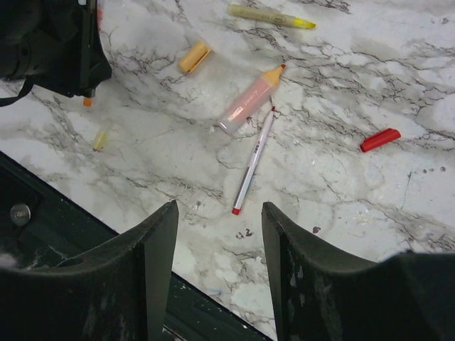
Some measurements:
Is the yellow pen at 277,18 positioned to the left or right of the gripper in this frame?

right

How far ahead of the fingertips, in the direction they point, is the yellow pen at 277,18?

26.6 centimeters

What is the lateral distance, with direction, from the gripper tips to the thin white pen at 258,149?

4.0 centimeters to the right

From the fingertips, how far forward (along the gripper axis) is the red cap at 387,135?

14.8 centimeters

